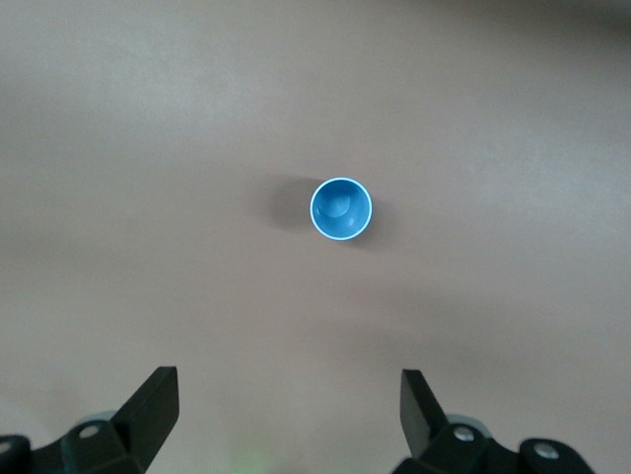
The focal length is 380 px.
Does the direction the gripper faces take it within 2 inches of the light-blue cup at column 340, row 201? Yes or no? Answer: No.
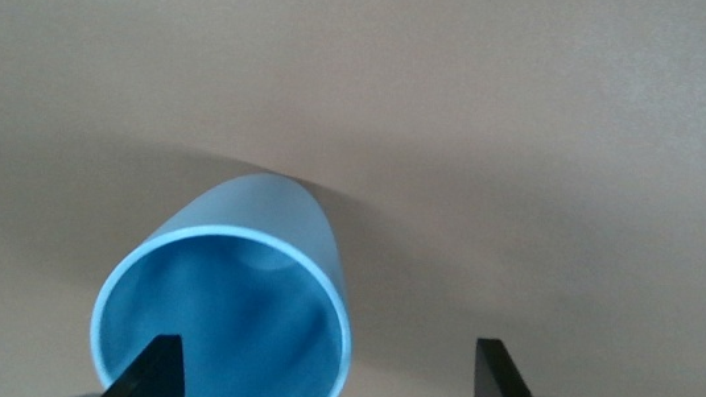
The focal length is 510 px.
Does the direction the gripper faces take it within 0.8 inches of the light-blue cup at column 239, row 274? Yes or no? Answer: No.
